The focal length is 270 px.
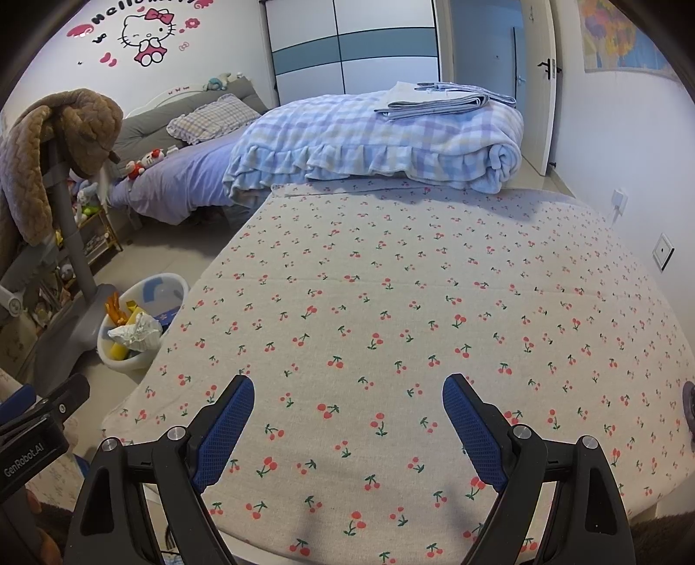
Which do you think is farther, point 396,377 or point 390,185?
point 390,185

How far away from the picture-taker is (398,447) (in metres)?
0.173

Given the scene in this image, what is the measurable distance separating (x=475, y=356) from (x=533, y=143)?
2.503 meters

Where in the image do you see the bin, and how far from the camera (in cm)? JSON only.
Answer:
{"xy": [130, 361], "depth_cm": 25.1}

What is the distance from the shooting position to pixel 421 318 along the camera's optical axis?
0.844 ft

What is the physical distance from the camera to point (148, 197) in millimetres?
952

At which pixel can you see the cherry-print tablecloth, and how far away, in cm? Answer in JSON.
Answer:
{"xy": [391, 304], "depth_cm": 27.4}

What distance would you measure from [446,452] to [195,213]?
1.474 m

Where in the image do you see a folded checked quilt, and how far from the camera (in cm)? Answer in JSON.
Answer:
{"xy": [391, 144], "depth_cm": 40.9}

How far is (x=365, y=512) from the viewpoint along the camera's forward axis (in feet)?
0.461

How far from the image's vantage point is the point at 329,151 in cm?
45.3

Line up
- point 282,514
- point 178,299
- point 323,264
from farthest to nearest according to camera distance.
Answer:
point 178,299
point 323,264
point 282,514

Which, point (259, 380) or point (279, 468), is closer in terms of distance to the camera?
point (279, 468)

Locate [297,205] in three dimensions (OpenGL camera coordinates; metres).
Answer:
(-0.095, 0.184, -0.463)

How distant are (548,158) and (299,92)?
2.413 m

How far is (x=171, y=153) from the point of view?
115.7 cm

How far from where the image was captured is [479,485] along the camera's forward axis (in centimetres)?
14.1

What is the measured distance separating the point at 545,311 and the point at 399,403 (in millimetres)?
200

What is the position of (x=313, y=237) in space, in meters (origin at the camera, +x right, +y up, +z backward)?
(-0.053, 0.101, -0.382)

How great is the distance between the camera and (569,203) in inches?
16.96
